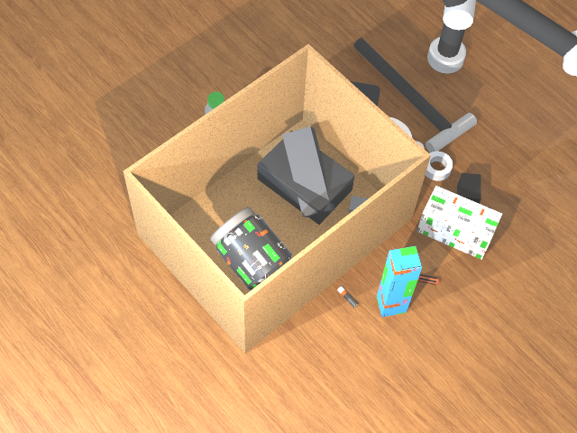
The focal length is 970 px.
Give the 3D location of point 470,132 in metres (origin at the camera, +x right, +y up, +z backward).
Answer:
(0.351, 0.163, -1.876)

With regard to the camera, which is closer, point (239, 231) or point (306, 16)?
point (239, 231)

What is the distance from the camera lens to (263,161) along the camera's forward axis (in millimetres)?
1760

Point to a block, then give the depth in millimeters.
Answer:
(470, 187), 1762 millimeters

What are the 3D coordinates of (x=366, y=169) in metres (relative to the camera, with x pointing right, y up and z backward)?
(0.144, 0.087, -1.786)

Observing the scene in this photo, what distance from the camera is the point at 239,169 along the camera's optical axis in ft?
5.96

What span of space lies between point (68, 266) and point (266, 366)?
0.40m

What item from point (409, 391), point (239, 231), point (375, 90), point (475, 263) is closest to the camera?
point (239, 231)

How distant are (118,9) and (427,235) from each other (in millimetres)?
793

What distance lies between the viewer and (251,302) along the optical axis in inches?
58.26

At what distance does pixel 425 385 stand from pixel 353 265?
0.815ft

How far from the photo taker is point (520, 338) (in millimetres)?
1674

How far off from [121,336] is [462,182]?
0.67 meters

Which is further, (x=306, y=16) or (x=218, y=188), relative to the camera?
(x=306, y=16)

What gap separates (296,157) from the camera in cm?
174.4

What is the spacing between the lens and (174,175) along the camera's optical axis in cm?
166.9

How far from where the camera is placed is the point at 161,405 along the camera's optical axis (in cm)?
159.7

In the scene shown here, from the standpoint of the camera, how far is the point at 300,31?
6.500 feet
